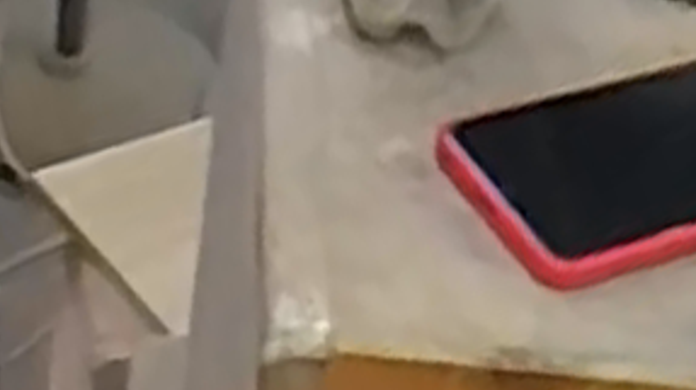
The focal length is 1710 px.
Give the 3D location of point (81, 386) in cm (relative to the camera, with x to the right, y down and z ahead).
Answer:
(-17.3, 12.4, 110.8)

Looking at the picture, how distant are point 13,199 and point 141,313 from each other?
0.839 meters

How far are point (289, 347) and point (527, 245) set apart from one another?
0.285ft

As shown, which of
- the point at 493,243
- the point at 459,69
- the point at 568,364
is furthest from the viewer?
the point at 459,69

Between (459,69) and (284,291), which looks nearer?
(284,291)

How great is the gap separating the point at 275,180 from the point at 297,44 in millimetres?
66

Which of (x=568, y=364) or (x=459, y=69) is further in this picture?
(x=459, y=69)

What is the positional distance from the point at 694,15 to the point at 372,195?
0.183 m

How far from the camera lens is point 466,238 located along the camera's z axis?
548 mm

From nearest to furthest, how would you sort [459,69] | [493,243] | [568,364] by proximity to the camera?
[568,364], [493,243], [459,69]

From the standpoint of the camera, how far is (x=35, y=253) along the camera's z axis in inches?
73.87

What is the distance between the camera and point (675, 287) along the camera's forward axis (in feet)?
1.785

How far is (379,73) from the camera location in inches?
24.20

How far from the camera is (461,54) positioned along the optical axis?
24.34 inches

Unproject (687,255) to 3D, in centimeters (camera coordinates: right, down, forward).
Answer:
(10.8, 1.9, 55.2)

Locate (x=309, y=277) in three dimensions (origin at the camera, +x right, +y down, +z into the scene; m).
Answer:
(-0.012, 0.025, 0.518)

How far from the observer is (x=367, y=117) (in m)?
0.602

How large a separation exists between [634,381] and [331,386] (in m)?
0.087

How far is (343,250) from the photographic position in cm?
52.7

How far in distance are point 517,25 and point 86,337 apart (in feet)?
1.850

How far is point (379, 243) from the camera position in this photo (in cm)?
53.2

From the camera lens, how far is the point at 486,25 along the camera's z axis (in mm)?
616
